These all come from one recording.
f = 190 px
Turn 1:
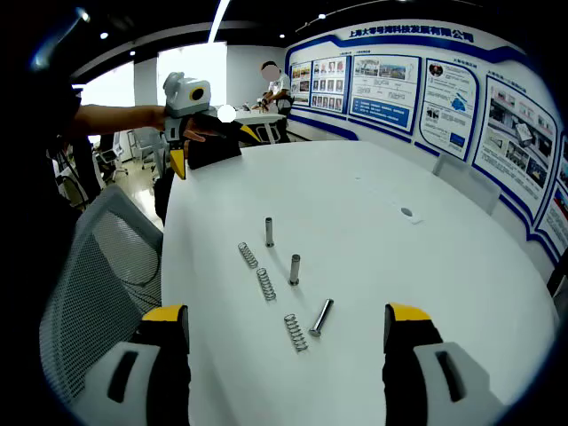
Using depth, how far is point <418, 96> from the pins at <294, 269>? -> Looks like 95.0 inches.
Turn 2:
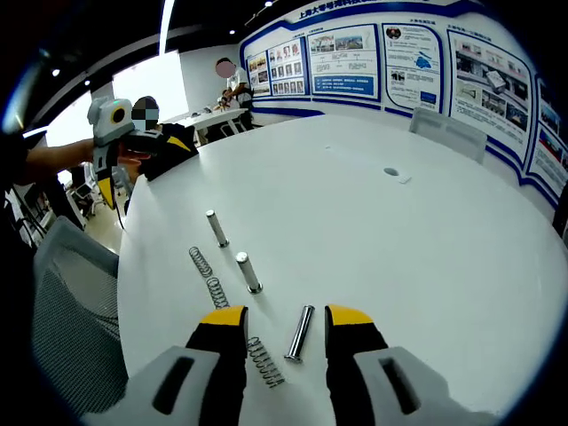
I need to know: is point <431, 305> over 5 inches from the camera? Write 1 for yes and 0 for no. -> 1
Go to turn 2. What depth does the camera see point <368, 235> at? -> It's about 9.7 inches away.
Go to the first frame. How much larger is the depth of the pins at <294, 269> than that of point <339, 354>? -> 2.7 inches, approximately.
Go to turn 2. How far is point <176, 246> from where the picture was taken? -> It's roughly 10.4 inches from the lens.
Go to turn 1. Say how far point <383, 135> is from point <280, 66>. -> About 135.9 inches apart.
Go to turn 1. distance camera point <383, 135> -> Around 84.7 inches.
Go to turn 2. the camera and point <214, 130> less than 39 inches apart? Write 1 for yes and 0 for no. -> 0
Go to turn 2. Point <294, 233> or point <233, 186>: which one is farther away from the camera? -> Point <233, 186>, it's more distant.
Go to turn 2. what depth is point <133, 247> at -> About 10.7 inches.
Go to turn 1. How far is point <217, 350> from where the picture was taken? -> It's 7.2 inches away.
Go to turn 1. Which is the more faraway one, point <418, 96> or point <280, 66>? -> It would be point <280, 66>.
